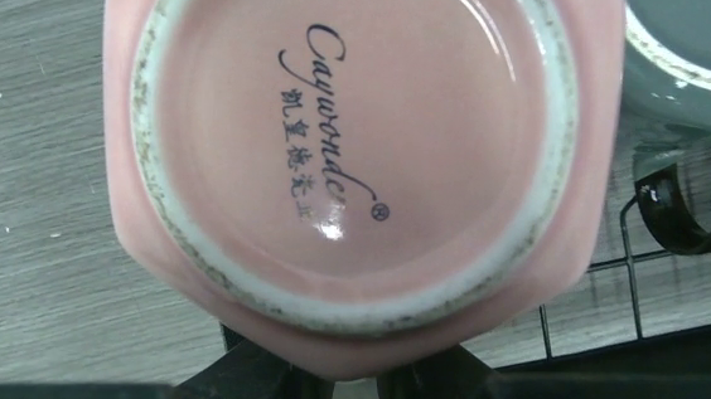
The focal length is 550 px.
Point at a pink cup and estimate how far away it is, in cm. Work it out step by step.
Pixel: (363, 63)
Edge pixels: (107, 149), (610, 149)
Size in pixels = 610 - 107 = 503 px
Physical size ≈ 6.9 cm
Distance = focal length * physical size / size in pixels = 550 * 6.9 / 503 = 7.5 cm
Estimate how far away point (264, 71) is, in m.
0.07
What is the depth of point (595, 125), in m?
0.07
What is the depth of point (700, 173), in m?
0.23
